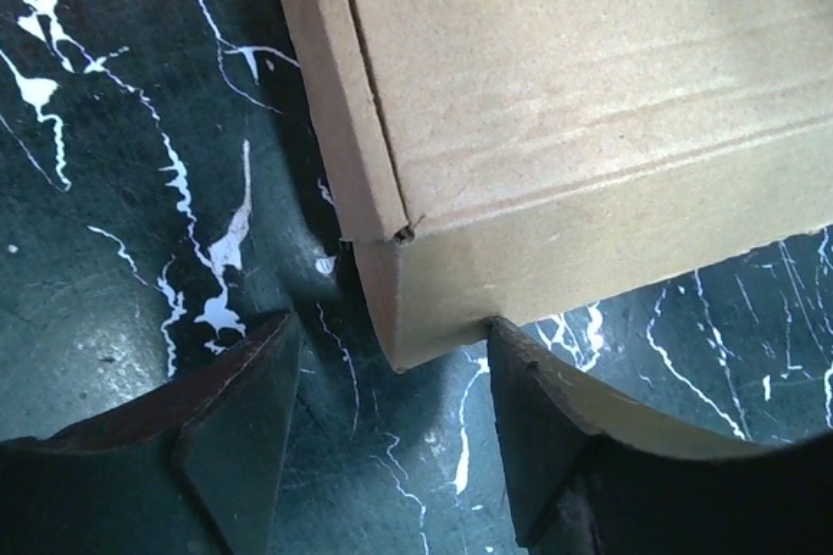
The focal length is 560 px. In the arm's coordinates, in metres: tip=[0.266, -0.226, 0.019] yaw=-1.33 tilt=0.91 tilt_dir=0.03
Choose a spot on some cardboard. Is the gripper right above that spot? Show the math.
Cardboard: pixel (579, 105)
Going straight down, the gripper lands at: (390, 330)
Gap right in the image ≈ 0.029 m
Gap up in the image ≈ 0.051 m
Image right, in the arm's axes = (cos(yaw), sin(yaw)) = (cos(-1.33), sin(-1.33)) = (0.238, -0.971)
Image up, in the arm's axes = (-sin(yaw), cos(yaw)) = (0.971, 0.238)
Move = gap right × image right + gap up × image up = 0.029 × (0.238, -0.971) + 0.051 × (0.971, 0.238) = (0.056, -0.016) m
Target = tip + move = (0.266, -0.226) + (0.056, -0.016) = (0.322, -0.242) m
Distance to move = √(0.056² + (-0.016)²) = 0.058 m
Lined up (within 0.02 m)? 0.058 ≥ 0.02, so no
